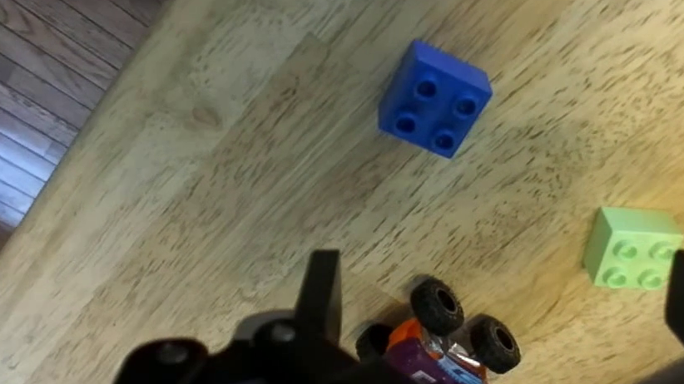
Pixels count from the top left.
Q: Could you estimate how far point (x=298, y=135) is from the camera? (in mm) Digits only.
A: 255
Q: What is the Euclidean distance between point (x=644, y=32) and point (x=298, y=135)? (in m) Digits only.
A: 0.140
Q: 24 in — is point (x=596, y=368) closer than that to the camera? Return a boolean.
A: True
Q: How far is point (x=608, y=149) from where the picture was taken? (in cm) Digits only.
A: 25.0
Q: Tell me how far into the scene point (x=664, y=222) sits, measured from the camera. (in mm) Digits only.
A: 256
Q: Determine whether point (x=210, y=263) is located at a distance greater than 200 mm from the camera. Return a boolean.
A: True
